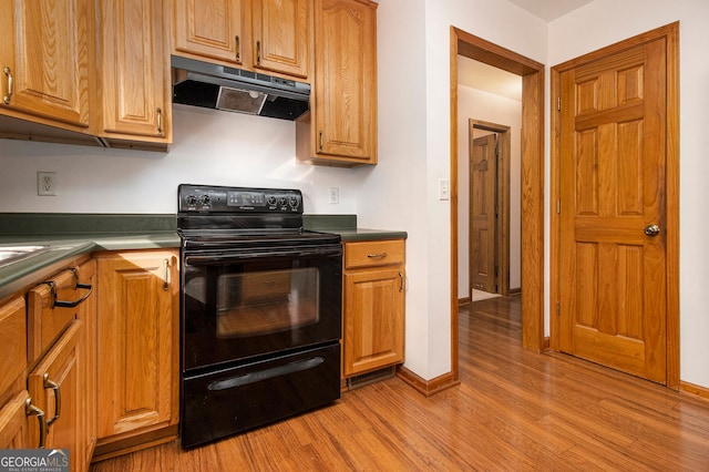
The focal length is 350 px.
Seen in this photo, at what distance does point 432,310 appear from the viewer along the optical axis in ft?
6.55

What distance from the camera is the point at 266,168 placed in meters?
2.27

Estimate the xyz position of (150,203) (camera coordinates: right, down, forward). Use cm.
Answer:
(-113, -18, 194)

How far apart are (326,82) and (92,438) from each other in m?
2.04

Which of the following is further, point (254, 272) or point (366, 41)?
point (366, 41)

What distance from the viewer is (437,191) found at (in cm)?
199

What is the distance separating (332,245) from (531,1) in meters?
2.11

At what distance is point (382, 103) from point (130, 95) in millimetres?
1408

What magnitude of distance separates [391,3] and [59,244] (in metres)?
2.16

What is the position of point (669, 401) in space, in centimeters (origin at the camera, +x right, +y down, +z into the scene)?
(169, 89, 188)

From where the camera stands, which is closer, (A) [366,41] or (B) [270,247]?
(B) [270,247]

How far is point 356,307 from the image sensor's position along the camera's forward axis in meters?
1.96

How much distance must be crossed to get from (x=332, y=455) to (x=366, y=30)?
7.91ft

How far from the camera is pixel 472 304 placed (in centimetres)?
395

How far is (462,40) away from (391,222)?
1.16 m

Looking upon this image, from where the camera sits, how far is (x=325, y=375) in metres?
1.83

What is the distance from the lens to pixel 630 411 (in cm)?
179

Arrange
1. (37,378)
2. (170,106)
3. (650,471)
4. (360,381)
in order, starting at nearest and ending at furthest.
(37,378) < (650,471) < (170,106) < (360,381)

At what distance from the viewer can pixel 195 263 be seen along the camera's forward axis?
1.48 m

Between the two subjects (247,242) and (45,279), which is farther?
(247,242)

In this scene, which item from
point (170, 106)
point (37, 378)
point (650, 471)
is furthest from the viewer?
point (170, 106)

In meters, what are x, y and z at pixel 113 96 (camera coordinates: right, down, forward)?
(-1.10, -0.63, 1.60)

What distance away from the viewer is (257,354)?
1647 mm
